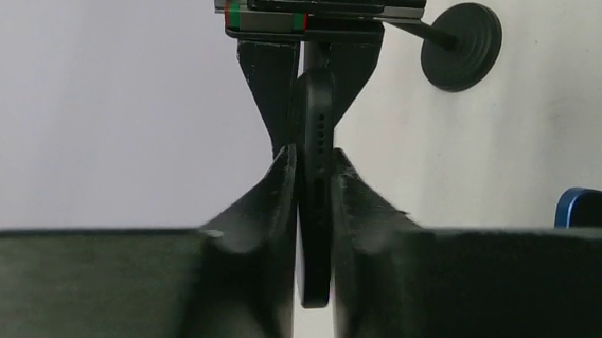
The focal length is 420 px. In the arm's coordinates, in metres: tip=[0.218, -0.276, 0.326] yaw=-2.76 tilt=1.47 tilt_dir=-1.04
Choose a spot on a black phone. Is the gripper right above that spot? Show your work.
Black phone: at (316, 198)
Where the gripper would land: right of the picture
Gap right in the picture ≈ 0.014 m (measured parallel to the ground, though from here the point appears left of the landing spot)
Gap up in the picture ≈ -0.021 m
Picture right, in the arm's axes = (cos(yaw), sin(yaw)) = (cos(-2.76), sin(-2.76)) = (-0.928, -0.372)
Picture up, in the arm's axes = (-sin(yaw), cos(yaw)) = (0.372, -0.928)
Move = gap right × picture right + gap up × picture up = 0.014 × (-0.928, -0.372) + (-0.021) × (0.372, -0.928) = (-0.021, 0.014) m
Target = tip + move = (0.218, -0.276) + (-0.021, 0.014) = (0.197, -0.262) m
Length of the move = √((-0.021)² + 0.014²) = 0.025 m
Lined up (within 0.02 m)? 0.025 ≥ 0.02, so no
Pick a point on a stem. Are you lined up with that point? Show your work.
Stem: at (432, 35)
Where the gripper would land: right of the picture
Gap right in the picture ≈ -0.129 m
Gap up in the picture ≈ 0.250 m
Picture right, in the arm's axes = (cos(yaw), sin(yaw)) = (cos(-2.76), sin(-2.76)) = (-0.928, -0.372)
Picture up, in the arm's axes = (-sin(yaw), cos(yaw)) = (0.372, -0.928)
Move = gap right × picture right + gap up × picture up = -0.129 × (-0.928, -0.372) + 0.250 × (0.372, -0.928) = (0.213, -0.184) m
Target = tip + move = (0.218, -0.276) + (0.213, -0.184) = (0.431, -0.460) m
Length of the move = √(0.213² + (-0.184)²) = 0.281 m
Lined up (within 0.02 m)? 0.281 ≥ 0.02, so no
